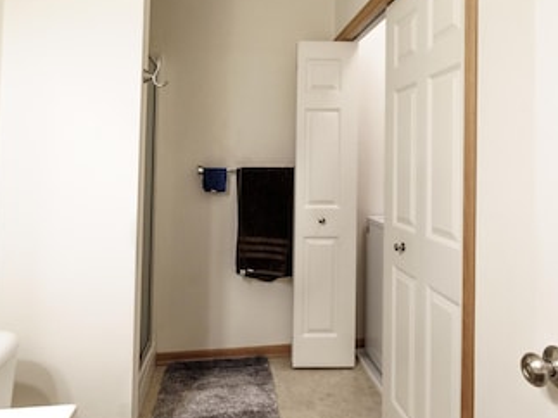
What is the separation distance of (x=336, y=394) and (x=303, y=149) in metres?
1.46

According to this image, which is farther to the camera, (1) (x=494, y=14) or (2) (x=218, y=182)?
(2) (x=218, y=182)

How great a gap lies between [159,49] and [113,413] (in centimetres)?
214

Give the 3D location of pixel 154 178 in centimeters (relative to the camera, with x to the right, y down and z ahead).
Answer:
(-78, -18, 275)

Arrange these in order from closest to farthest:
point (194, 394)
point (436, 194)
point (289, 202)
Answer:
point (436, 194) → point (194, 394) → point (289, 202)

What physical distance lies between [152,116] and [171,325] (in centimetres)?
132

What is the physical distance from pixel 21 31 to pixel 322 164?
1635mm

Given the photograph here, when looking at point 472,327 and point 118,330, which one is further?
point 118,330

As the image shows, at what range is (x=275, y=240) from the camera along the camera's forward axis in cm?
273

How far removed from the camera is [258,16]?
2.89 m

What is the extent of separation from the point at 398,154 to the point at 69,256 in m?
1.36

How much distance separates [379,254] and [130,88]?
175cm

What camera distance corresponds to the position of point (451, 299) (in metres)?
1.36

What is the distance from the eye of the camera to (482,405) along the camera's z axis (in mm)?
1097

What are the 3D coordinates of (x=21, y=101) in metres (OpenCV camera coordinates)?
(-0.92, -0.38, 1.61)

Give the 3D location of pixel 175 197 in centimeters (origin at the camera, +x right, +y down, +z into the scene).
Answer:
(-66, -6, 281)

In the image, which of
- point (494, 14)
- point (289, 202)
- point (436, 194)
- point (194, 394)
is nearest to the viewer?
point (494, 14)

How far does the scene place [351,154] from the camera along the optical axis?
8.80 ft

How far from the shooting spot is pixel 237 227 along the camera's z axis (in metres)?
2.81

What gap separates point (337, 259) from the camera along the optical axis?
2668 mm

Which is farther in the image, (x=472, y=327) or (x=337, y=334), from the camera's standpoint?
(x=337, y=334)

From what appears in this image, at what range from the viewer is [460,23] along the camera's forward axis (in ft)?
4.38

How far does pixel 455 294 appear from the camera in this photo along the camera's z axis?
1.33 metres
